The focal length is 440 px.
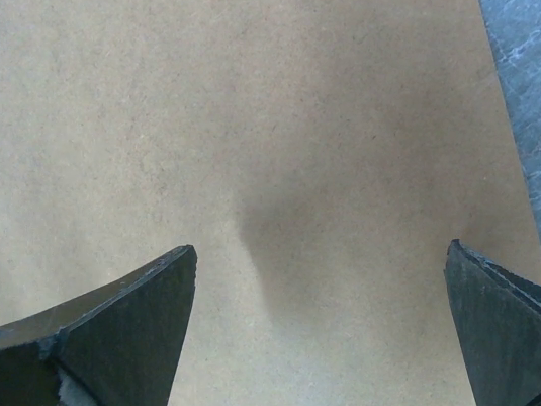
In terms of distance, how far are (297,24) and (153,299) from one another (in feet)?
0.360

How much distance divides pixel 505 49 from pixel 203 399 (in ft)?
0.592

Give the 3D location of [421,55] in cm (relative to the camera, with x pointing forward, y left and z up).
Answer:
(14.7, -5.2, 5.1)

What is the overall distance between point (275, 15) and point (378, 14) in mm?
39

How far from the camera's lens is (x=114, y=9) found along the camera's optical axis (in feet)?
0.629

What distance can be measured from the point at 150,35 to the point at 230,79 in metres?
0.041

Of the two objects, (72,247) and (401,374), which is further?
(72,247)

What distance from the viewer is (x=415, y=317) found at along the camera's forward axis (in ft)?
0.506

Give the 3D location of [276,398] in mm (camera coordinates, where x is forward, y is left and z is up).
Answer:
(178, -3, -79)

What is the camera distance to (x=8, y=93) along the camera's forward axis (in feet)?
0.712

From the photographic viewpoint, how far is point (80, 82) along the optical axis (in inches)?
7.92

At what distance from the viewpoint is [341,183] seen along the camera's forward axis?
0.528 ft

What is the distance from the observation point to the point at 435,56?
5.71 inches

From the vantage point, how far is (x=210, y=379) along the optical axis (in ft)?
0.620

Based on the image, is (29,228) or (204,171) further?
(29,228)

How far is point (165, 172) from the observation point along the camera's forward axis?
189mm

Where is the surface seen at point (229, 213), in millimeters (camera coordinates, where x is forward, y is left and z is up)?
(179, 16, -4)

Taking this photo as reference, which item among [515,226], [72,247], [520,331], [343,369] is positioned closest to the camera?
[520,331]

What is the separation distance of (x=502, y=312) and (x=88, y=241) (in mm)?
175

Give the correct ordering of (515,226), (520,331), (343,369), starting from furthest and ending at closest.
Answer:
(343,369) > (515,226) > (520,331)

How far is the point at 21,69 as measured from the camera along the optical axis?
0.213 meters

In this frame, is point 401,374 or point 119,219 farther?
point 119,219

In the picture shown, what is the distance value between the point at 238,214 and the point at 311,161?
0.037 metres
